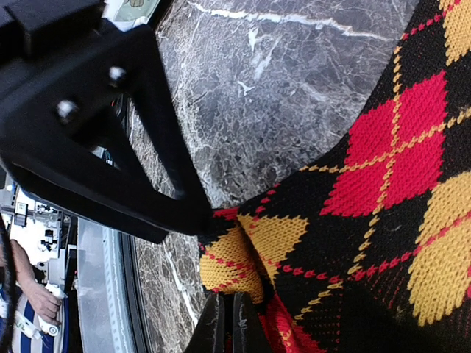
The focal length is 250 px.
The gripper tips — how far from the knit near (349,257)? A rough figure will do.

2 inches

